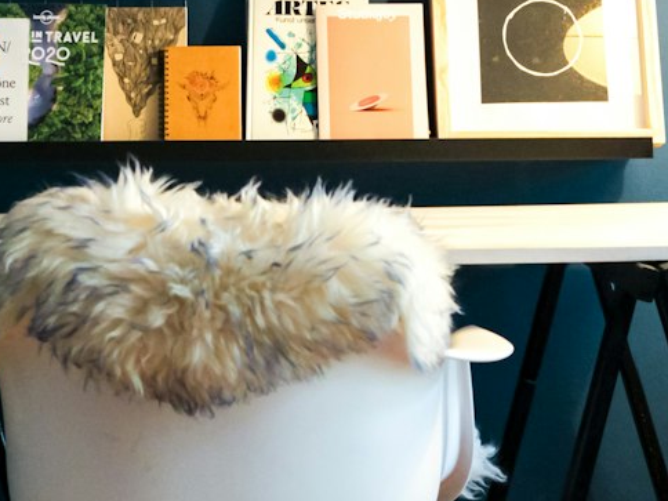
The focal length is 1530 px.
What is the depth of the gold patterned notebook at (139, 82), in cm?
223.4
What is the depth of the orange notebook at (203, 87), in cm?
219.9
